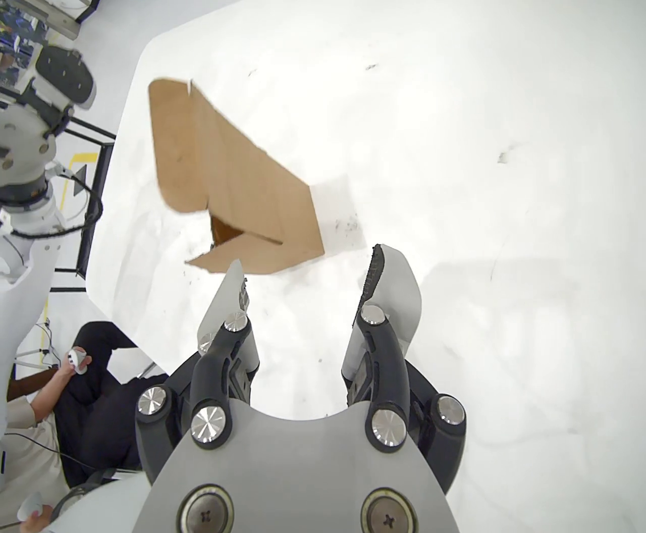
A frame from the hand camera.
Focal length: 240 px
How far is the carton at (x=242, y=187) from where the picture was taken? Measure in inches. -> 6.2 in
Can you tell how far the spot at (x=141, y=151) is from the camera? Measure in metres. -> 0.472 m
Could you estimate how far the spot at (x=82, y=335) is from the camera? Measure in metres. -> 0.944 m
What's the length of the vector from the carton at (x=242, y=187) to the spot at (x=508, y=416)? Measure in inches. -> 10.0 in
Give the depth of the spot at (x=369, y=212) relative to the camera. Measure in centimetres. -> 23.4 cm
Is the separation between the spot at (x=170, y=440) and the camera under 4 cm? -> No
